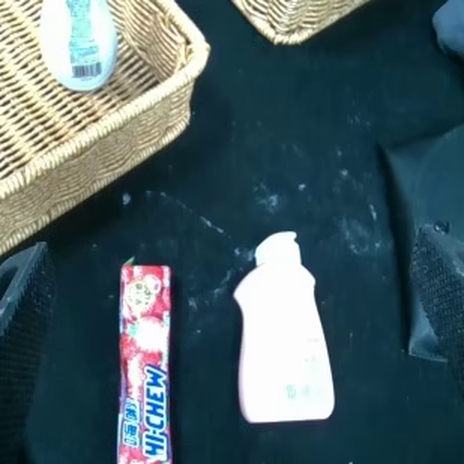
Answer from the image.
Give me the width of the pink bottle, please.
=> 4.7 cm or so.
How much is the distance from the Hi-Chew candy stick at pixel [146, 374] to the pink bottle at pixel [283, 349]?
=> Looks like 8.0 cm.
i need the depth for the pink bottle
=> Approximately 28.0 cm.
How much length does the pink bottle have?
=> My estimate is 11.5 cm.
